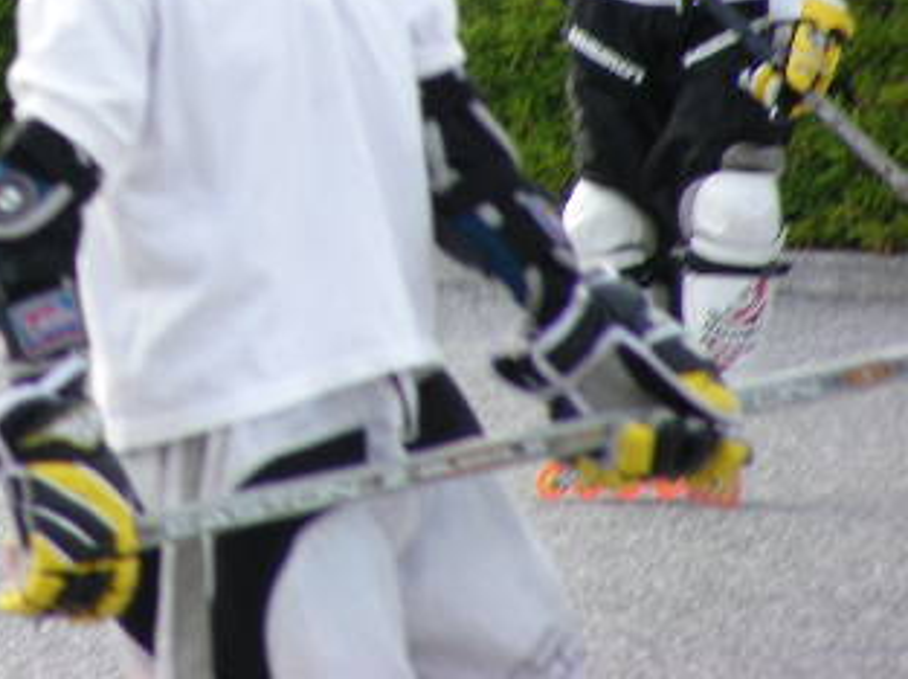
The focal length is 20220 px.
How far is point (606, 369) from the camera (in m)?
19.125
